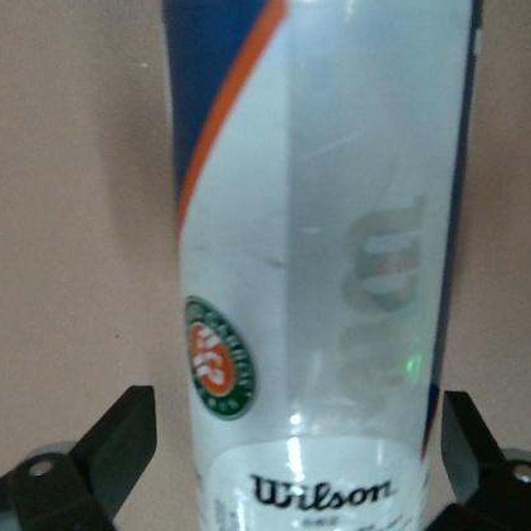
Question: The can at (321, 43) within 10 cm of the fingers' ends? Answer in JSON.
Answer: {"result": false}

